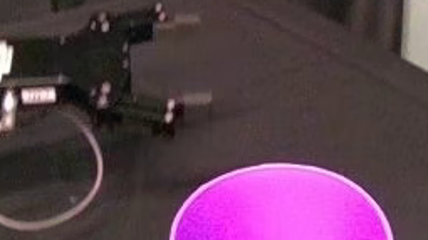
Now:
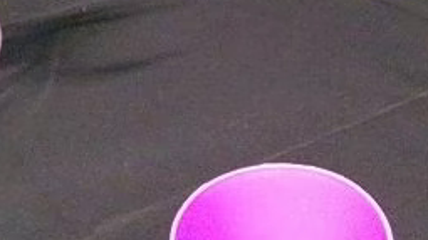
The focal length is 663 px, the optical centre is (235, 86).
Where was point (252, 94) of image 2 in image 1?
hidden
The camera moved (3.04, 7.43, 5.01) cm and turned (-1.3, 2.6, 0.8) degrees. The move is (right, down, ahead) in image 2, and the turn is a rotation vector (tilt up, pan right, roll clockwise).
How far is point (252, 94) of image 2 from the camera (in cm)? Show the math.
In image 1: hidden, so can't triangulate
Depth ≈ 41.0 cm
